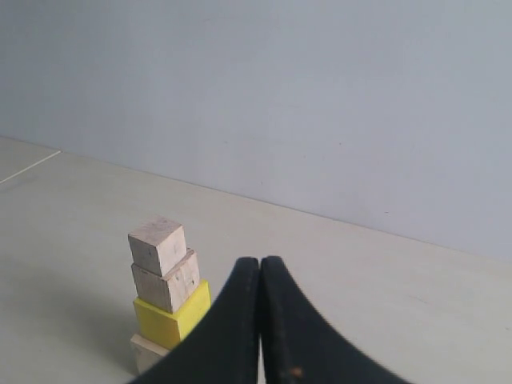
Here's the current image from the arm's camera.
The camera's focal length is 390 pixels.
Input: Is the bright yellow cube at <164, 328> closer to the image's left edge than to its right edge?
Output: yes
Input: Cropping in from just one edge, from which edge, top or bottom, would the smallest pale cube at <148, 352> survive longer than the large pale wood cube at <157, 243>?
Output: top
